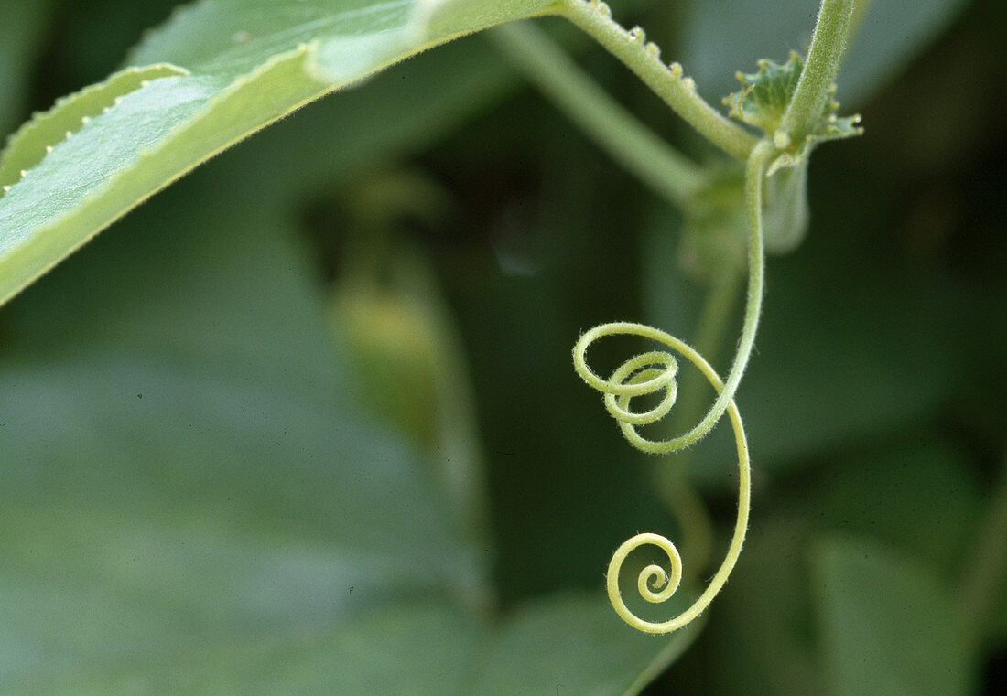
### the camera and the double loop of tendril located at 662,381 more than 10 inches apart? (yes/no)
no

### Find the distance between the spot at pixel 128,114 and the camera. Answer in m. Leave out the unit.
0.197

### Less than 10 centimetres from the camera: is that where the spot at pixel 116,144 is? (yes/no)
no

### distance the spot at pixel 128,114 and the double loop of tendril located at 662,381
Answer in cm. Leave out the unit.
7.7

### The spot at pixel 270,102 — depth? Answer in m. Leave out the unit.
0.179

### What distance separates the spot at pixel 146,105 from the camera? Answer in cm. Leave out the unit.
19.6

